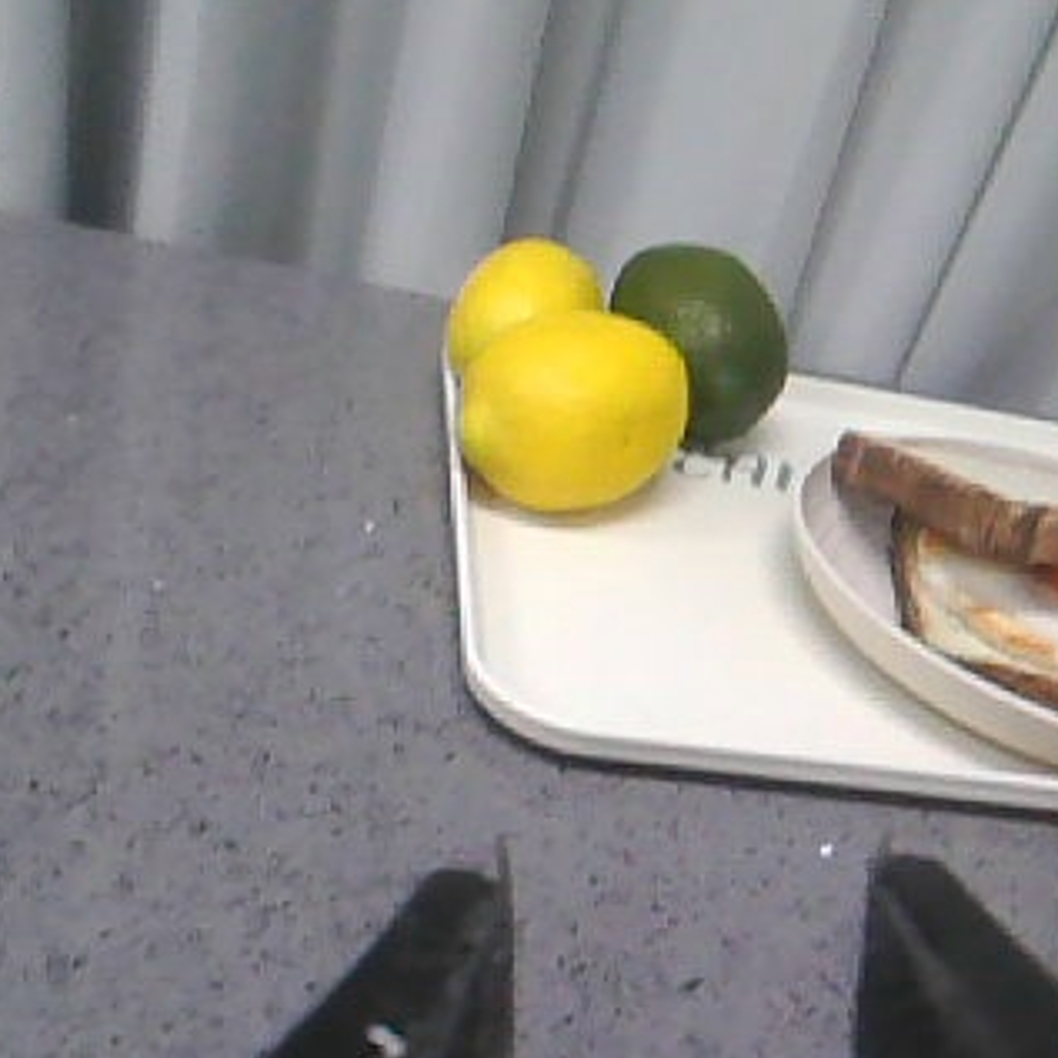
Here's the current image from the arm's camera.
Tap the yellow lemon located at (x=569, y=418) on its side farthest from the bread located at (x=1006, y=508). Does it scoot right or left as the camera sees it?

Right

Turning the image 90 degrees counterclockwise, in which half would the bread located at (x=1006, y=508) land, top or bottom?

Top

